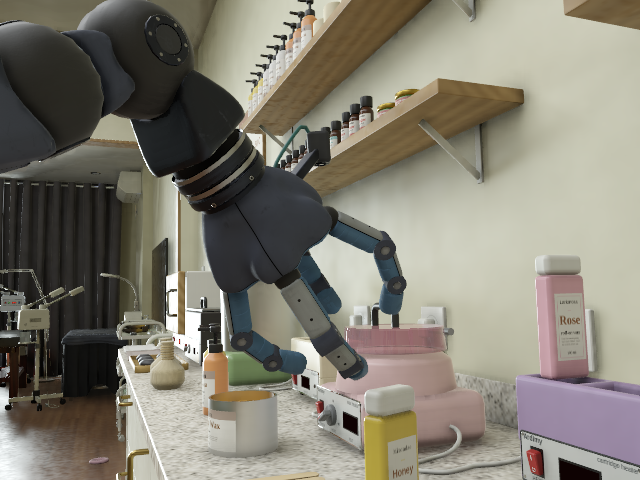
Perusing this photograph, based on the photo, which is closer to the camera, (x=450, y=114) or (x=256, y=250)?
(x=256, y=250)

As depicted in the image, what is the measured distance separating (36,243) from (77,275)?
2.367 ft

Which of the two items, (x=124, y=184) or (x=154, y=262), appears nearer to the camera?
(x=154, y=262)

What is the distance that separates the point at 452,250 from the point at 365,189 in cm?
42.1

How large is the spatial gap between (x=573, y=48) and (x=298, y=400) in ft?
2.734

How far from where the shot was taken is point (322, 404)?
924mm

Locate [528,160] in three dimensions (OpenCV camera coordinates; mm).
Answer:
(329, -125, 909)

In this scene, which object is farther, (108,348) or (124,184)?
(124,184)

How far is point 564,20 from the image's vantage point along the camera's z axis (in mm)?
842

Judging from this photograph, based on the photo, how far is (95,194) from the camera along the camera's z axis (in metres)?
8.651

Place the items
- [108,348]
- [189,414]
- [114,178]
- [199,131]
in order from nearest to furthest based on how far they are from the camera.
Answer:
[199,131]
[189,414]
[108,348]
[114,178]

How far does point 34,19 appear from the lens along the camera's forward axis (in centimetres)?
365.2

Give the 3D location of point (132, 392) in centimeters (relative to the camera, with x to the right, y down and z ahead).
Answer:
(-46.4, 37.7, 142.7)

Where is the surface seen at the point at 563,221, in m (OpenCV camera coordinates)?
(0.354, -0.027, 0.838)

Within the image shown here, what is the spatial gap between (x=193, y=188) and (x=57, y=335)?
28.644ft

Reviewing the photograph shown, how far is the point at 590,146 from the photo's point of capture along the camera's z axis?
2.604 ft

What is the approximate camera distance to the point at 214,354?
3.570 ft

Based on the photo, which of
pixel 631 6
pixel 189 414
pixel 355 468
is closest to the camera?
pixel 631 6

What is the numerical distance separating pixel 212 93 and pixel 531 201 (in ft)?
2.207

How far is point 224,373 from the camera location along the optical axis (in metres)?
1.085

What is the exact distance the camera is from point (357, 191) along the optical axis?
151.7cm

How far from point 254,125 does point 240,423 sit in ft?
4.561

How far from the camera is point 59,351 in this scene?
8.265 metres
